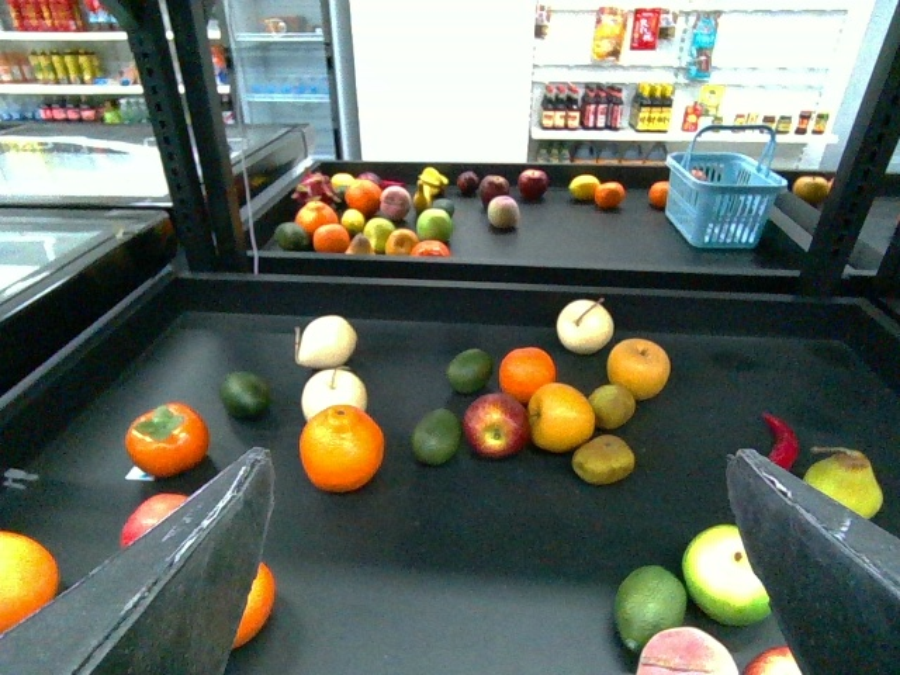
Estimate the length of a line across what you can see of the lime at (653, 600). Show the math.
Physical span: about 7.5 cm
Opposite edges: (614, 626), (681, 582)
Span in pixels = sqrt((681 - 614)^2 + (626 - 582)^2) = 80 px
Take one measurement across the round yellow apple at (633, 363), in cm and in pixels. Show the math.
Physical span: about 9.1 cm
Opposite edges: (612, 350), (665, 384)
Span in pixels = sqrt((665 - 612)^2 + (384 - 350)^2) = 63 px
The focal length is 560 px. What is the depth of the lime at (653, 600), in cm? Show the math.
Distance from the camera = focal length * physical span / span in pixels = 560 * 7.5 / 80 = 52.5 cm
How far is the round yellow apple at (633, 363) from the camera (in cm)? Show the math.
Distance from the camera = focal length * physical span / span in pixels = 560 * 9.1 / 63 = 80.9 cm
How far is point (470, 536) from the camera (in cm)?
60.9
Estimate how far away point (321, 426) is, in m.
0.637
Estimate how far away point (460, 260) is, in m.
1.193
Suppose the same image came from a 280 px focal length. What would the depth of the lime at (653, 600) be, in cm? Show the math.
Distance from the camera = focal length * physical span / span in pixels = 280 * 7.5 / 80 = 26.2 cm
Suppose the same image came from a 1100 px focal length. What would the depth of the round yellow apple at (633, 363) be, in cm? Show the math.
Distance from the camera = focal length * physical span / span in pixels = 1100 * 9.1 / 63 = 158.9 cm
